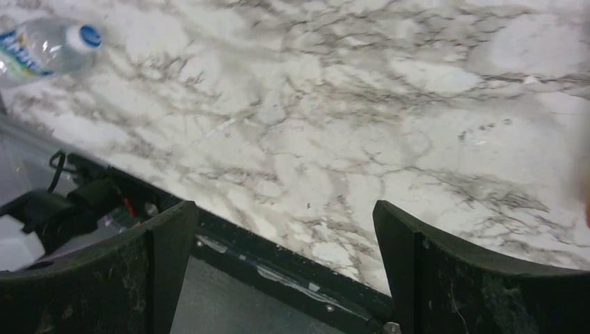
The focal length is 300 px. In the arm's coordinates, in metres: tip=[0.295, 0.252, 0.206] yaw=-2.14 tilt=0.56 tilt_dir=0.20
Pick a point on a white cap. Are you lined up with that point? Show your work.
White cap: at (83, 35)
Where the gripper would land: (363, 105)
Offset right in the picture: about -0.320 m
Offset up in the picture: about 0.061 m
Picture right, in the arm's axes = (cos(yaw), sin(yaw)) = (cos(-2.14), sin(-2.14)) = (-0.539, -0.842)
Picture up, in the arm's axes = (-sin(yaw), cos(yaw)) = (0.842, -0.539)
Move = offset right * picture right + offset up * picture up = -0.320 * (-0.539, -0.842) + 0.061 * (0.842, -0.539) = (0.224, 0.237) m
Goal = tip + move = (0.295, 0.252) + (0.224, 0.237) = (0.519, 0.489) m
Length of the move = sqrt(0.224^2 + 0.237^2) = 0.326 m
Lined up (within 0.02 m)? 0.326 >= 0.02, so no
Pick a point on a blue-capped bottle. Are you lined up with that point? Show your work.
Blue-capped bottle: at (48, 48)
Where the gripper would land: (363, 105)
Offset right in the picture: about -0.361 m
Offset up in the picture: about 0.048 m
Picture right, in the arm's axes = (cos(yaw), sin(yaw)) = (cos(-2.14), sin(-2.14)) = (-0.539, -0.842)
Picture up, in the arm's axes = (-sin(yaw), cos(yaw)) = (0.842, -0.539)
Move = offset right * picture right + offset up * picture up = -0.361 * (-0.539, -0.842) + 0.048 * (0.842, -0.539) = (0.235, 0.278) m
Goal = tip + move = (0.295, 0.252) + (0.235, 0.278) = (0.530, 0.530) m
Length of the move = sqrt(0.235^2 + 0.278^2) = 0.364 m
Lined up (within 0.02 m)? 0.364 >= 0.02, so no
